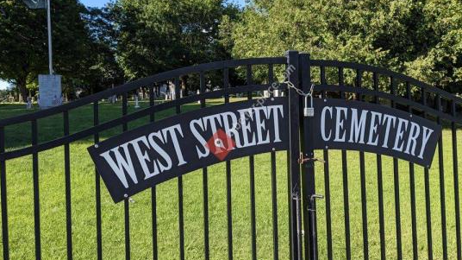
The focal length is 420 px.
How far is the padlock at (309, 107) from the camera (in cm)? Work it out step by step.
Edge pixels: (309, 96), (308, 117)
Actual size ≈ 11.4 cm
Apparent size = √((309 − 308)² + (117 − 96)²) = 21 px
Depth = focal length × actual size / apparent size = 420 × 11.4 / 21 = 228.0 cm
